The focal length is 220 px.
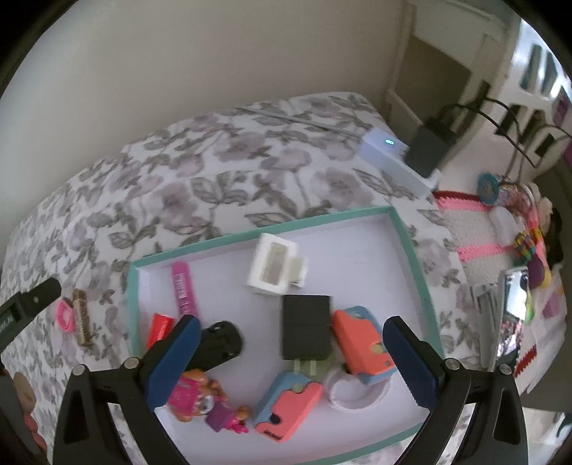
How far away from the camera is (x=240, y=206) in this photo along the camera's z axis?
250 millimetres

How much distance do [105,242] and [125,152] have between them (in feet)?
0.659

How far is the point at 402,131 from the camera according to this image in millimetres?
374

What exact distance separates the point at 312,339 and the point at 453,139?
25.4 centimetres

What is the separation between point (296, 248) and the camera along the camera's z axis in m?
0.203

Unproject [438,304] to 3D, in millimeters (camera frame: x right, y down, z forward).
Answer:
(165, 58, 199)

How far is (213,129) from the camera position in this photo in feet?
1.008

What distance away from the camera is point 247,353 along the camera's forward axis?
7.45 inches

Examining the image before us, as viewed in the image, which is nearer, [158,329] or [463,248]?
[158,329]

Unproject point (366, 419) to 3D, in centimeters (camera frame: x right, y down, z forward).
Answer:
(7.5, 16.3, 15.9)

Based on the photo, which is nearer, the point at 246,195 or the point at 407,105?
the point at 246,195

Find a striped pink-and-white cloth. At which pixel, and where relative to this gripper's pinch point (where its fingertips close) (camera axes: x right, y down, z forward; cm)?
[476, 229], offset (28.6, -7.2, 11.9)

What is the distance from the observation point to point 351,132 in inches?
11.40

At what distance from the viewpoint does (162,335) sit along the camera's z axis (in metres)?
0.174

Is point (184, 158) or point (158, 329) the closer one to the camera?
point (158, 329)

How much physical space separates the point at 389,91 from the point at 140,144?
0.536 meters

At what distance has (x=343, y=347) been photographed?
158mm

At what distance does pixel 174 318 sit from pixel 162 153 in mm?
265
